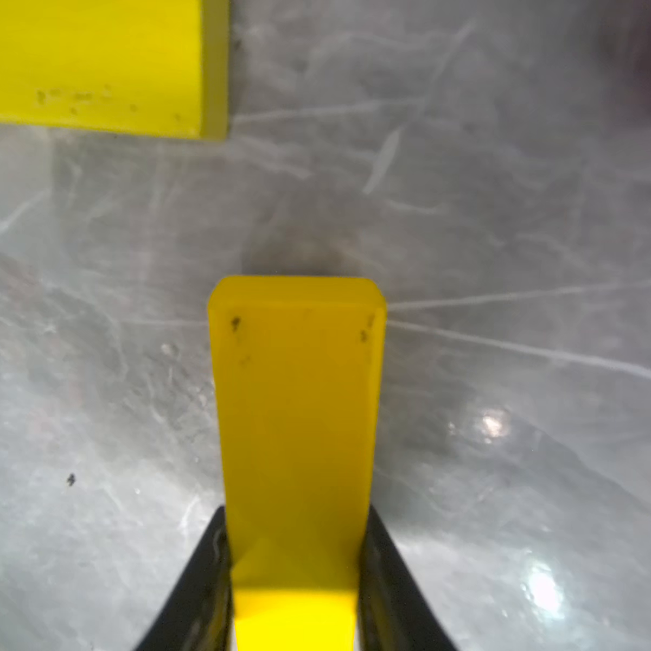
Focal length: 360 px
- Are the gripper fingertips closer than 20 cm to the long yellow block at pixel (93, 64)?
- Yep.
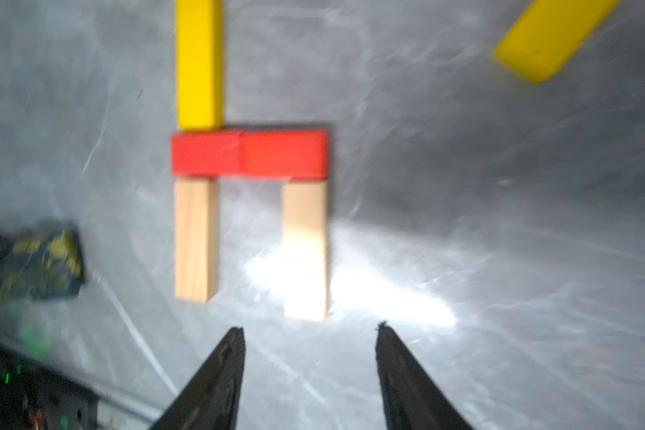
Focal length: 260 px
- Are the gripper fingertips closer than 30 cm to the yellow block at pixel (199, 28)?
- Yep.
